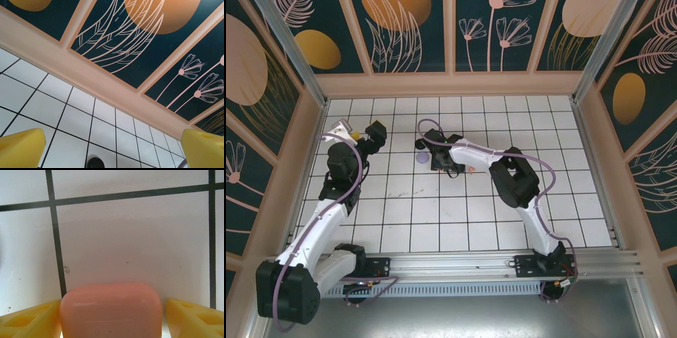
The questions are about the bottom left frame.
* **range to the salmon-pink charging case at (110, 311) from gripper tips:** 22 mm.
